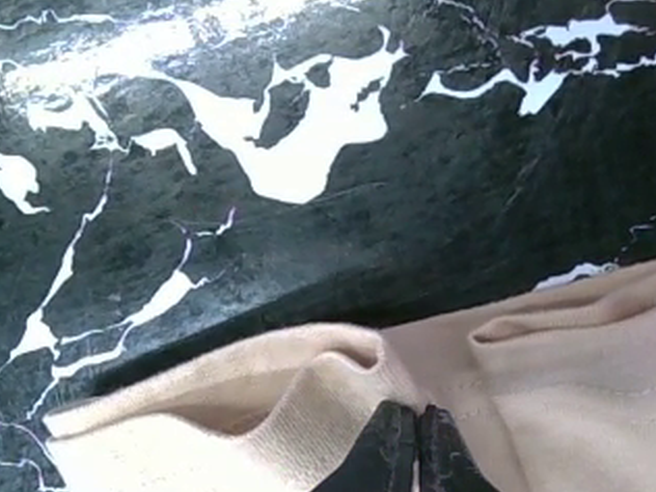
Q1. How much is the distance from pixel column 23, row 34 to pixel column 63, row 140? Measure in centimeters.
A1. 2.1 centimetres.

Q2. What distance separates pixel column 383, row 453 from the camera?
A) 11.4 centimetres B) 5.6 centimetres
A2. A) 11.4 centimetres

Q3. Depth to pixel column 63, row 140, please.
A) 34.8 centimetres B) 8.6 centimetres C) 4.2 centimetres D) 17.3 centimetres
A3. D) 17.3 centimetres

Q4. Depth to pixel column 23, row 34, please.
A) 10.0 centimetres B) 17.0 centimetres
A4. B) 17.0 centimetres

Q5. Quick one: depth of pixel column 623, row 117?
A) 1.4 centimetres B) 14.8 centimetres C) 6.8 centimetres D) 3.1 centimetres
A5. B) 14.8 centimetres

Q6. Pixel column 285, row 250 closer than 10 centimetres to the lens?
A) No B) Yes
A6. A) No

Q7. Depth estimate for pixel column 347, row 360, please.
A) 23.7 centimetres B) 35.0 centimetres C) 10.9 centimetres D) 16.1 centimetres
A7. D) 16.1 centimetres

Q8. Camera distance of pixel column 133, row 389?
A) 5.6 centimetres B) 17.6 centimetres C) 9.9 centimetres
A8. B) 17.6 centimetres

